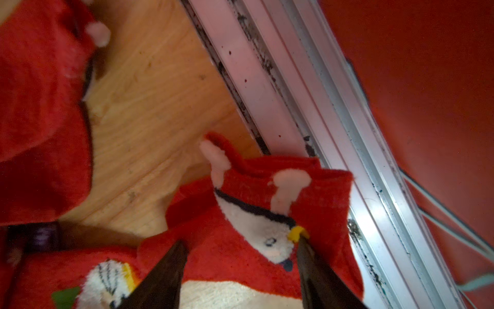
The sideways and vertical offset from the gripper's axis to the rail located at [267, 80] is 0.02 m to the right and 0.08 m up.
Moving straight along its axis, the tool tip reaches the level of the rail located at [267, 80] after 0.06 m.
